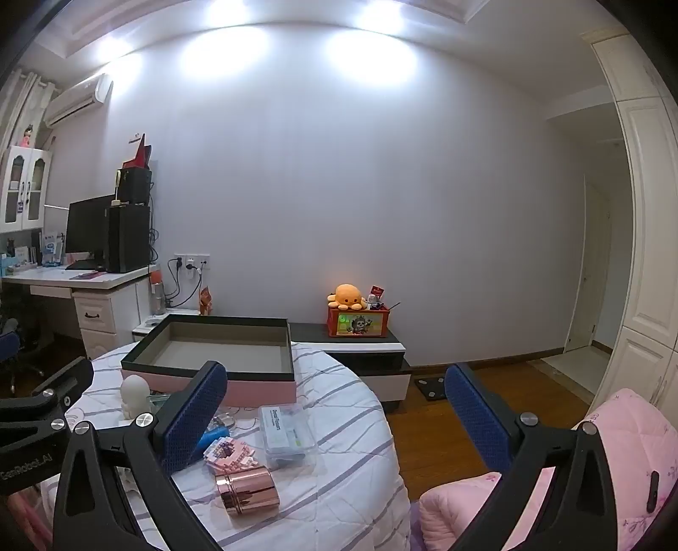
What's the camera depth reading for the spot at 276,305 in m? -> 1.54m
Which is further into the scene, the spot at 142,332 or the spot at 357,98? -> the spot at 357,98
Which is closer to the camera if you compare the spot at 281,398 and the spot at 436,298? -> the spot at 281,398
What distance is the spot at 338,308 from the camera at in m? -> 1.37m
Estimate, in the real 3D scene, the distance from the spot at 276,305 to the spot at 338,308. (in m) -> 0.41m
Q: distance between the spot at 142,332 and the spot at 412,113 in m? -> 2.08m
